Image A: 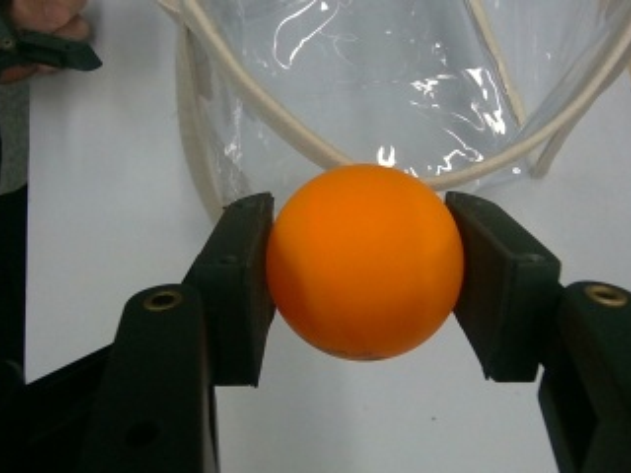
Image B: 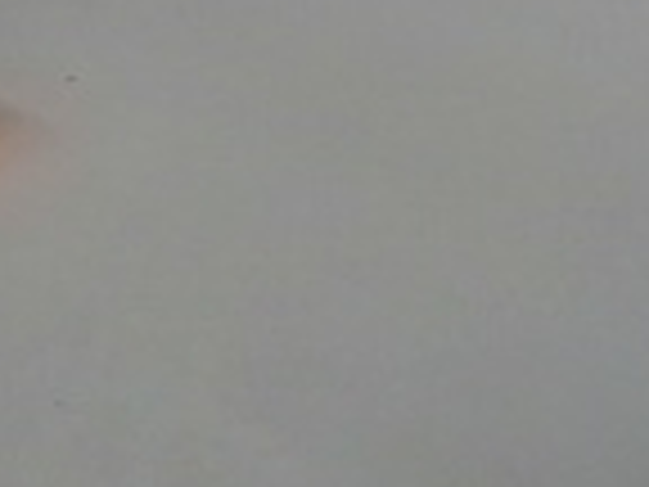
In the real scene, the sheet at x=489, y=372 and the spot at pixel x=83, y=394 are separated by 87 millimetres, point to point.
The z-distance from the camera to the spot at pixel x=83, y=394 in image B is 209 millimetres.
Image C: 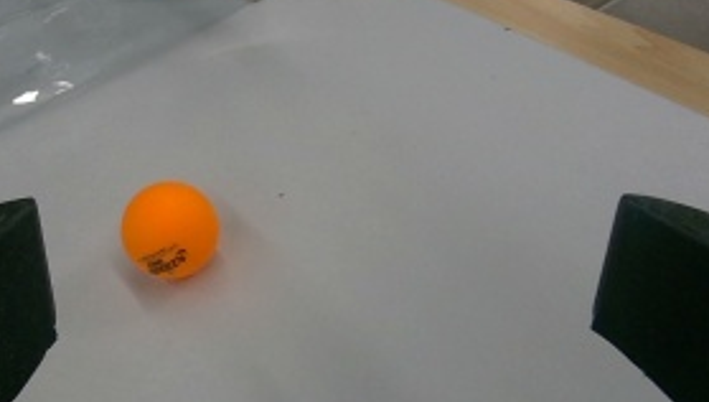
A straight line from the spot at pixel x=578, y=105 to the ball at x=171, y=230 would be 232 millimetres long.
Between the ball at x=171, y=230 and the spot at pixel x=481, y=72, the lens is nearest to the ball at x=171, y=230.
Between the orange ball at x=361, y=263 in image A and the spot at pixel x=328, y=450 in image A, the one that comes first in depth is the orange ball at x=361, y=263 in image A.
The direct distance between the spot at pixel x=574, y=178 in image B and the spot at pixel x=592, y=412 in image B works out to 90 millimetres.
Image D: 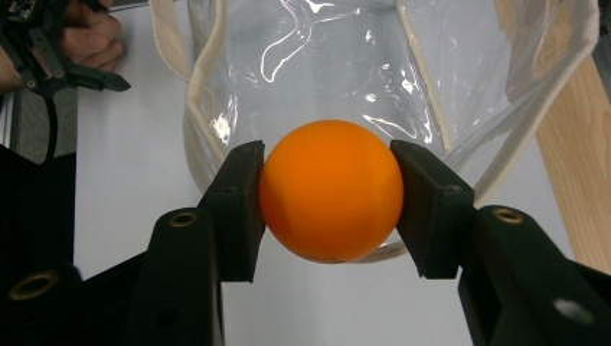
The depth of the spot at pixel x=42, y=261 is 408 millimetres.
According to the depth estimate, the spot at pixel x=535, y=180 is 309 millimetres from the camera.
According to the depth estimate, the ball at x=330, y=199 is 83 millimetres from the camera.
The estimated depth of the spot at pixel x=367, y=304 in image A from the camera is 83 millimetres.
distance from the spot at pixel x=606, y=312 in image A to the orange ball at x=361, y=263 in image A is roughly 41 millimetres
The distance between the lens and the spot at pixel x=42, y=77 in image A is 386 millimetres.
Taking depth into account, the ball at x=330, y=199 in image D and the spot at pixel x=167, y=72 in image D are 348 millimetres apart.
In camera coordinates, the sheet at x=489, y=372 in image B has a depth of 209 millimetres.
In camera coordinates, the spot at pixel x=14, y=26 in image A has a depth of 280 millimetres.
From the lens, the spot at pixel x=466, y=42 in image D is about 343 millimetres away.
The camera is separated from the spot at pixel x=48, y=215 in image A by 353 millimetres.
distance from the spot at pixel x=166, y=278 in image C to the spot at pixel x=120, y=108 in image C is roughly 127 millimetres
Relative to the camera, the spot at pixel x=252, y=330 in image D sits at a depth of 300 millimetres.
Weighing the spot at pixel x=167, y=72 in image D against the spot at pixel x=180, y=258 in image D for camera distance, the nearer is the spot at pixel x=180, y=258 in image D.
